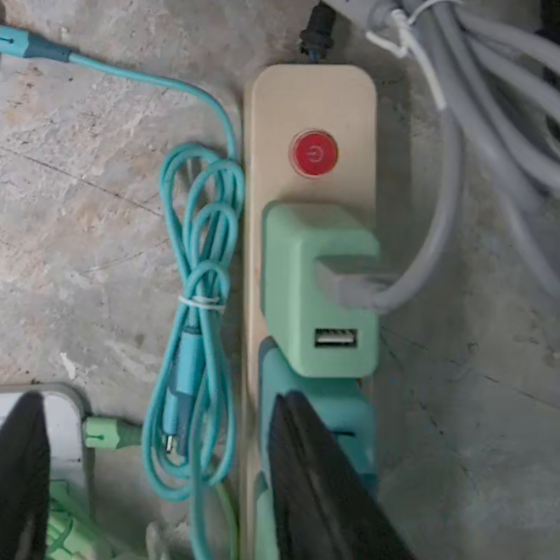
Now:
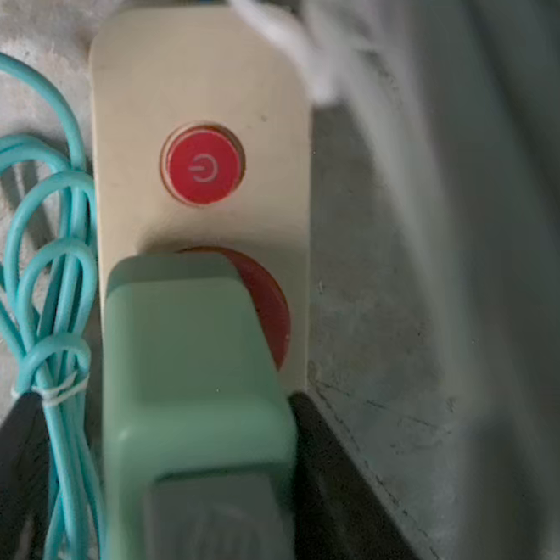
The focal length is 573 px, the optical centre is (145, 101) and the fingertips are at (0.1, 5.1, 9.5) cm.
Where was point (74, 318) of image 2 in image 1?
[223, 253]
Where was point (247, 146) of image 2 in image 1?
[339, 143]
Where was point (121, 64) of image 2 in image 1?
[267, 94]
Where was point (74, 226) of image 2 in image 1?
[225, 195]
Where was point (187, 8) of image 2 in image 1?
[306, 66]
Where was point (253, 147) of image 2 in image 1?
[343, 144]
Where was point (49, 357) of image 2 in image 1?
[206, 274]
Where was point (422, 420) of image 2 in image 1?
[450, 359]
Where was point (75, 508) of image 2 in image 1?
[215, 376]
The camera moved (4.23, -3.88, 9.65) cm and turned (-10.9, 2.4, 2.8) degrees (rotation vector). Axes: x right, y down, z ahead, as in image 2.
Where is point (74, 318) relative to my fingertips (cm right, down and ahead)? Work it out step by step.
In image 1: (223, 253)
Lens distortion: small
Without the rotation = (223, 253) rotated by (10.9, -2.4, -2.8) degrees = (201, 137)
Shift in y = 137 - 318 = -181 px
Pixels from centre = 137 - 101 = 36 px
Depth = (focal length × move down - pixels from centre × move ahead) / shift = (573 × (-3.88) - 36 × 9.65) / (-181) = (-2223.24 - 347.4) / (-181) = -2570.64 / (-181) = 14.2 cm
Right of the camera ≈ -1.8 cm
Down from the camera ≈ 5.0 cm
Offset = (right, down, depth) - fingertips = (-1.8, 5.0, 14.2) - (0.1, 5.1, 9.5) = (-1.9, -0.1, 4.7) cm
Between the fingers? no
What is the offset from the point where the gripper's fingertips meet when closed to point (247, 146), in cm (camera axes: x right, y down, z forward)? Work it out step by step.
In image 1: (339, 143)
Lens distortion: small
Without the rotation = (339, 143) rotated by (10.9, -2.4, -2.8) degrees = (313, 25)
Shift in y = 25 - 146 = -121 px
Pixels from centre = 25 - 101 = -76 px
Depth = (focal length × move down - pixels from centre × move ahead) / shift = (573 × (-3.88) - (-76) × 9.65) / (-121) = (-2223.24 - (-733.4)) / (-121) = -1489.84 / (-121) = 12.3 cm
Right of the camera = (x - centre x) × depth / focal length = (247 - 145) × 12.3 / 573 = 2.2 cm
Down from the camera = (y - centre y) × depth / focal length = (146 - 101) × 12.3 / 573 = 1.0 cm
Offset = (right, down, depth) - fingertips = (2.2, 1.0, 12.3) - (0.1, 5.1, 9.5) = (2.1, -4.1, 2.8) cm
Between the fingers? no
